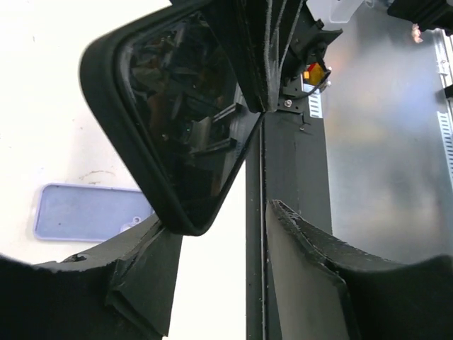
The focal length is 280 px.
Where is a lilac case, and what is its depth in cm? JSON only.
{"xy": [73, 212], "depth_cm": 37.4}
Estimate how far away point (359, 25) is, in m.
0.656
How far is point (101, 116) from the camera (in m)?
0.069
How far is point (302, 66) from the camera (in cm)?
49.7
